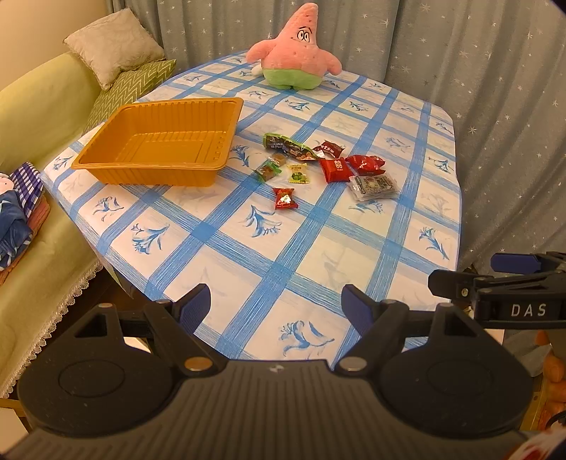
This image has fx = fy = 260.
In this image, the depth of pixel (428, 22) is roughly 0.558 metres.
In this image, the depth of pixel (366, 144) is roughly 0.502 metres.
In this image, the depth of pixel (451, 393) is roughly 0.041 metres.
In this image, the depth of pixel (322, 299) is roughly 0.299 metres.
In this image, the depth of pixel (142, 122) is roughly 0.480 metres.
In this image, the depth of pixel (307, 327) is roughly 0.277 metres.
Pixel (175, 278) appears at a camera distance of 0.306 metres.
